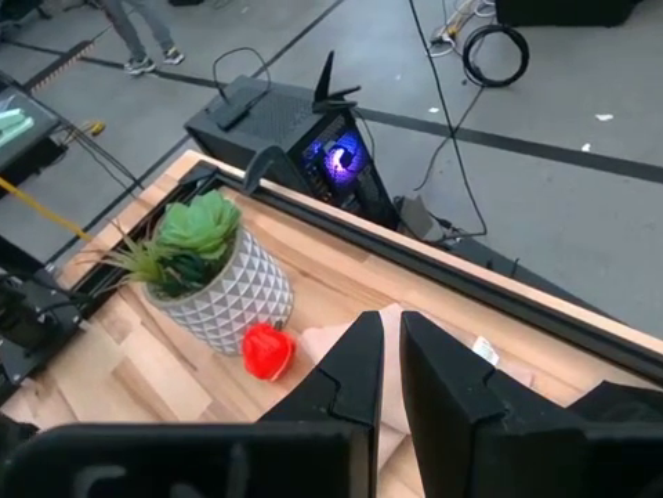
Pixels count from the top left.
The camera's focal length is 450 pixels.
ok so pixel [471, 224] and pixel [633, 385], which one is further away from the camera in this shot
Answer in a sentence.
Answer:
From the camera's viewpoint, the farther of pixel [471, 224] and pixel [633, 385] is pixel [471, 224].
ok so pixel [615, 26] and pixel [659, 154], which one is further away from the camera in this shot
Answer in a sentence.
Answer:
From the camera's viewpoint, the farther of pixel [615, 26] and pixel [659, 154] is pixel [615, 26].
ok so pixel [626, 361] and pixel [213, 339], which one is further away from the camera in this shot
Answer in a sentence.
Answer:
From the camera's viewpoint, the farther of pixel [626, 361] and pixel [213, 339] is pixel [213, 339].
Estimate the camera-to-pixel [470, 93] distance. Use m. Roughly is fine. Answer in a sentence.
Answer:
Pixel [470, 93] sits 2.1 meters from the camera.
